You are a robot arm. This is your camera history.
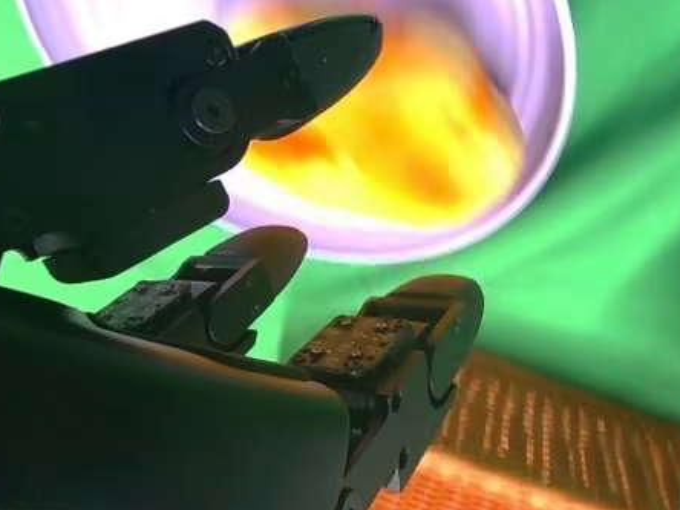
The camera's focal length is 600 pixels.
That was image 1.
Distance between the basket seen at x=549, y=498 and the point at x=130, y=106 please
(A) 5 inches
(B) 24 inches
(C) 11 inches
(C) 11 inches

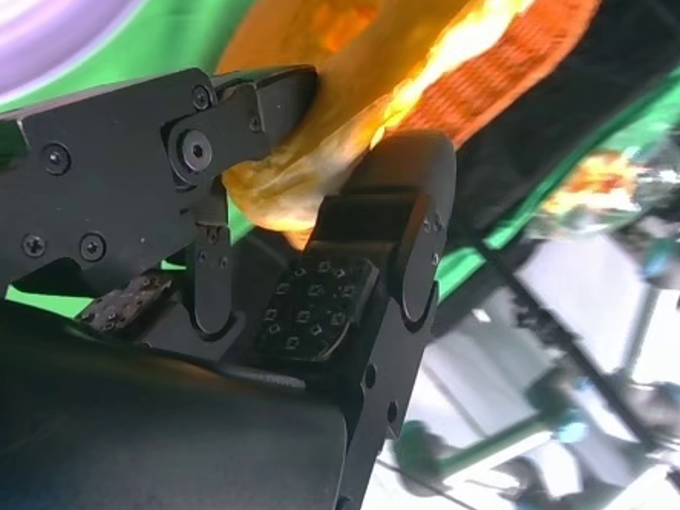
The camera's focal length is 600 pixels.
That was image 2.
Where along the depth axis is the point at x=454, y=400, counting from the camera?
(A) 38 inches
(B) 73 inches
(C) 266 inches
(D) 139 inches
(B) 73 inches

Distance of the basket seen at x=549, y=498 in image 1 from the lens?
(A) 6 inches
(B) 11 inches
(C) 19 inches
(B) 11 inches

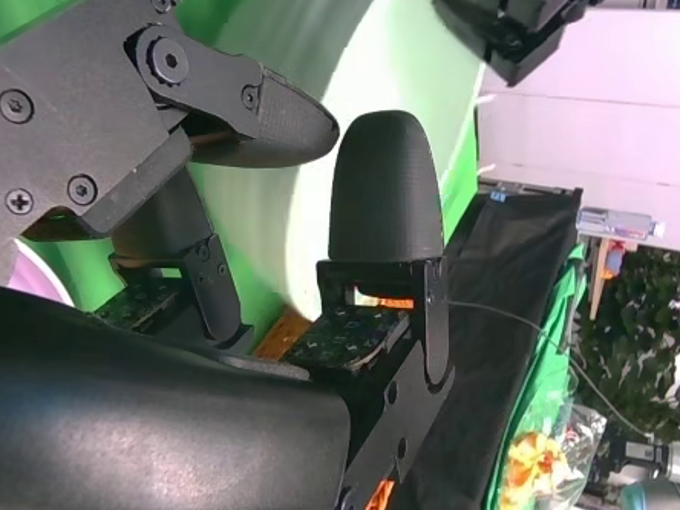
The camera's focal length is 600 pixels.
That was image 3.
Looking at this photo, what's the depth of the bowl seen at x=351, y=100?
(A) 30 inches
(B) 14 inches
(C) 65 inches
(B) 14 inches

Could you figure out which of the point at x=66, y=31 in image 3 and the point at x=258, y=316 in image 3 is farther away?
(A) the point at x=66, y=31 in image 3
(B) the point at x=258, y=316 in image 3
(B) the point at x=258, y=316 in image 3

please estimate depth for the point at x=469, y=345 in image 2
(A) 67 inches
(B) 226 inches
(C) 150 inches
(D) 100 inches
(A) 67 inches

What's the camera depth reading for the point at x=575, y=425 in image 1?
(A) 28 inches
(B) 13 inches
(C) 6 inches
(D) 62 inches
(B) 13 inches

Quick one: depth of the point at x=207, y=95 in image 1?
3 inches

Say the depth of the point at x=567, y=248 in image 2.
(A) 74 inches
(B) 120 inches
(A) 74 inches

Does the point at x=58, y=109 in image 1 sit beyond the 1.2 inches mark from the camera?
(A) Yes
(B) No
(A) Yes

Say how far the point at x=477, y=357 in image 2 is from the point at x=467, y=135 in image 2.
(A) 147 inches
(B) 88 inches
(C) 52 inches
(C) 52 inches

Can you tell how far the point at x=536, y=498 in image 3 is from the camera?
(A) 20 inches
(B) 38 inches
(B) 38 inches

